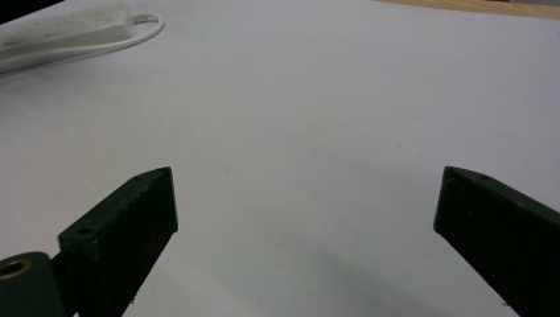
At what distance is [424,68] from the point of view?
0.252 m

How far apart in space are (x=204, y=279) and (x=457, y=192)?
0.121m

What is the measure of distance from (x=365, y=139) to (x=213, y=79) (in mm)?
156

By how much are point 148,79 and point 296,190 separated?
20.7 centimetres

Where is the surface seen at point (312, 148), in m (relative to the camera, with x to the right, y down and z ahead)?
(0.023, -0.007, 0.200)

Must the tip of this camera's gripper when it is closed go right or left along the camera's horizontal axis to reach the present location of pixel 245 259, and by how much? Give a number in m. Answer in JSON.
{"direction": "left", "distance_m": 0.027}

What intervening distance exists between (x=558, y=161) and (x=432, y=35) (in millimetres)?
174

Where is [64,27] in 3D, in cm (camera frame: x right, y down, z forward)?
(-26.4, -16.1, 34.9)

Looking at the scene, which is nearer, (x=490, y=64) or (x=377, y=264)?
(x=377, y=264)

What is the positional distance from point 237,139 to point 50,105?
0.204 metres

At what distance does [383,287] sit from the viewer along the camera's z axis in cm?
13.4

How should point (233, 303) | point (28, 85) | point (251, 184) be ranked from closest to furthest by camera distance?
point (233, 303)
point (251, 184)
point (28, 85)

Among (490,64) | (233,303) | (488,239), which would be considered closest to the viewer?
(488,239)

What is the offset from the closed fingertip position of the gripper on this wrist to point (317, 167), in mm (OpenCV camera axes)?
(16, -1, 76)

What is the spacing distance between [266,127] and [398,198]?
0.107m

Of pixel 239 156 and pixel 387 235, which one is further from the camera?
pixel 239 156

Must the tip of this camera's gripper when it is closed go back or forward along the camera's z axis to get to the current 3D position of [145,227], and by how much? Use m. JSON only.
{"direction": "back", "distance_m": 0.037}

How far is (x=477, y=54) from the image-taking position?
25.6 cm

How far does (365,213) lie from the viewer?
0.530 feet

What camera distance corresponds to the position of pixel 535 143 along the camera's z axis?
18.2 cm

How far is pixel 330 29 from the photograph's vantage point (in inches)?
12.66

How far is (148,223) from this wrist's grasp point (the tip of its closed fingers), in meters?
0.058

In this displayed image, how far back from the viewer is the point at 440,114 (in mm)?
209

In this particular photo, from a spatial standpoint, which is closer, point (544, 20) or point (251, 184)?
point (251, 184)

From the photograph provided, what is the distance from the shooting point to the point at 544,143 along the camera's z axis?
7.12 inches

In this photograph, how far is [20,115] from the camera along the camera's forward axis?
0.269m

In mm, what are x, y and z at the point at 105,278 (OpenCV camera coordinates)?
(-37, 25, 60)
